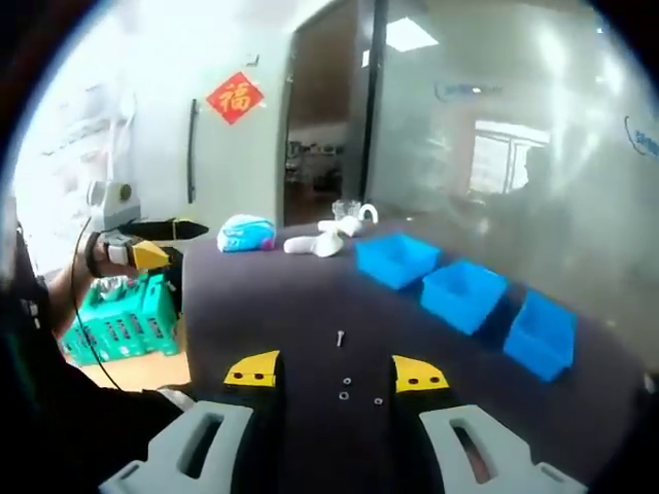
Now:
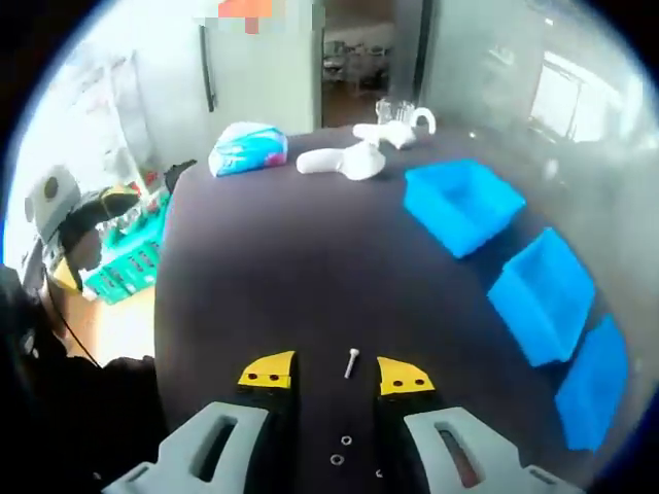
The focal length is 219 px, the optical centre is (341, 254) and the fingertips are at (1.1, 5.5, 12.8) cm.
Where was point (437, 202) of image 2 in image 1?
[380, 260]
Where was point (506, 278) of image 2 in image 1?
[428, 287]
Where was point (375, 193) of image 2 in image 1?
[337, 263]
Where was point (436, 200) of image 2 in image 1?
[379, 259]
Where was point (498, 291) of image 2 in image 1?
[426, 297]
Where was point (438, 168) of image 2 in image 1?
[377, 240]
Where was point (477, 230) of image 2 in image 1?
[408, 271]
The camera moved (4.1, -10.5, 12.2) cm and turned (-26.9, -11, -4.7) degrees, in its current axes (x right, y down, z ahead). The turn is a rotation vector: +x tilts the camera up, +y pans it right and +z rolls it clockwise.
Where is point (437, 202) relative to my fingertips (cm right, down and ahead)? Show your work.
In image 1: (380, 260)
Lens distortion: too large to triangulate
Depth by eye ≈ 22.3 cm
Right of the camera ≈ 10.6 cm
Down from the camera ≈ -5.8 cm
Offset = (right, down, depth) - fingertips = (10.6, -5.8, 22.3) - (1.1, 5.5, 12.8) = (9.5, -11.3, 9.5) cm
Would closing now pinch that exact spot? no
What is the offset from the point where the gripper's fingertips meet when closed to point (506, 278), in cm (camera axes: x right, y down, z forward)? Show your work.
In image 1: (428, 287)
Lens distortion: significant, but it mostly cancels in the depth
With the camera's turn undone = (428, 287) rotated by (26.9, 11, 4.7) degrees = (487, 189)
Parallax in y = 189 - 278 = -89 px
Pixels from centre = 189 - 254 = -65 px
Depth = (focal length · move down - pixels from centre · move ahead) / parallax = (219 · (-10.5) - (-65) · 12.2) / (-89) = (-2299.5 - (-793)) / (-89) = -1506.5 / (-89) = 16.9 cm
Right of the camera ≈ 16.1 cm
Down from the camera ≈ 2.4 cm
Offset = (right, down, depth) - fingertips = (16.1, 2.4, 16.9) - (1.1, 5.5, 12.8) = (15.0, -3.1, 4.1) cm
Would closing now pinch that exact spot? no
